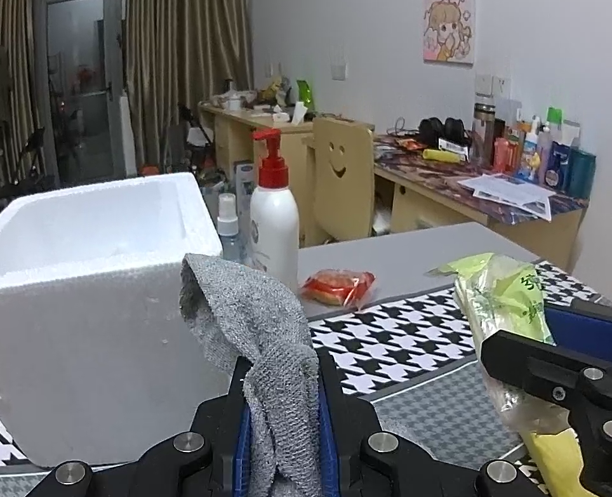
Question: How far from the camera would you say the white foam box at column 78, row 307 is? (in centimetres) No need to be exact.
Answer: 18 centimetres

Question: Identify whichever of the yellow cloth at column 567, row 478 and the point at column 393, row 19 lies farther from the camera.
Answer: the point at column 393, row 19

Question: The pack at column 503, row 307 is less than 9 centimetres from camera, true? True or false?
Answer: false

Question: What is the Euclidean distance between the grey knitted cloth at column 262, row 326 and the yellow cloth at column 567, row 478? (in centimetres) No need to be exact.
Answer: 25 centimetres

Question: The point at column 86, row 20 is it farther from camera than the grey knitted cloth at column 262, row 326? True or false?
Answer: true

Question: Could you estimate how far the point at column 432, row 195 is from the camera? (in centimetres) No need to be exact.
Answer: 92 centimetres

